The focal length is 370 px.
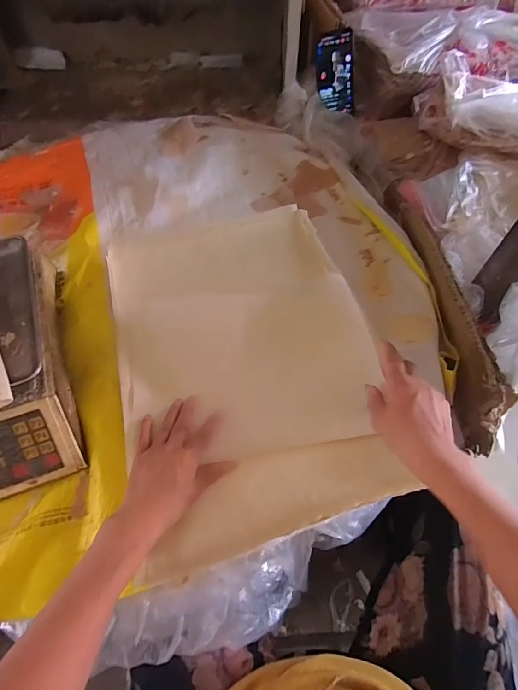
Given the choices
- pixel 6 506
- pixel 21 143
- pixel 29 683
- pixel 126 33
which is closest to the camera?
pixel 29 683

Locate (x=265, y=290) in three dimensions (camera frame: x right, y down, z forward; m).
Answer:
(0.010, -0.084, 0.566)

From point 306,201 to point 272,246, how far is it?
0.145 meters

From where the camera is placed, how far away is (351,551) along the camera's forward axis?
86.2cm

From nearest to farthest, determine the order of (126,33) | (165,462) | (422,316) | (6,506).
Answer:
(165,462)
(6,506)
(422,316)
(126,33)

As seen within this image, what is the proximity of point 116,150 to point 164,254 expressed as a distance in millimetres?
313

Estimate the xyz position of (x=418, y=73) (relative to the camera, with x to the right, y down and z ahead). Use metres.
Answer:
(0.306, -0.523, 0.704)

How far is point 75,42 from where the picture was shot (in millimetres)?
1009

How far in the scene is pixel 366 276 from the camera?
60.5 cm

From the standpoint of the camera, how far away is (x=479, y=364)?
17.58 inches

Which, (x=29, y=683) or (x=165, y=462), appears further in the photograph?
(x=165, y=462)

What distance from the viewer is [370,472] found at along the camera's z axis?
415mm

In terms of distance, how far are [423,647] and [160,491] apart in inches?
14.17

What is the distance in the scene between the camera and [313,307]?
1.756 feet

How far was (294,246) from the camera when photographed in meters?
0.602

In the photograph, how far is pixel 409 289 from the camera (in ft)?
1.872

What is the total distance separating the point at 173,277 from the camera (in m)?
0.579

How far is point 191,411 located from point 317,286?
262 mm

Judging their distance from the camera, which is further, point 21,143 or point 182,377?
point 21,143

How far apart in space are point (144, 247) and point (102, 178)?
0.711ft

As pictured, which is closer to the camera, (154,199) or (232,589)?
(232,589)

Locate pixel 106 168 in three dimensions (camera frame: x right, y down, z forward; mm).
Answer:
(-300, -346, 720)

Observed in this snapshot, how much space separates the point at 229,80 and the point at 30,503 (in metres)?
1.106
